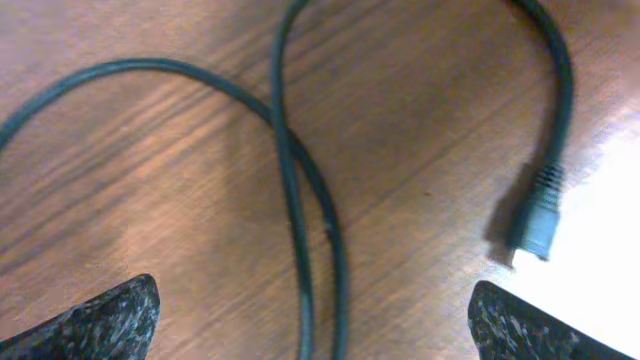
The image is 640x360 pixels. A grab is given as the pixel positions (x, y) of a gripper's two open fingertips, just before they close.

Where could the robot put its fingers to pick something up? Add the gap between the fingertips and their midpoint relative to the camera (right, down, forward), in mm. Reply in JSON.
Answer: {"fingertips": [[496, 194], [577, 221]], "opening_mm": 34, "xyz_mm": [90, 11, 134]}

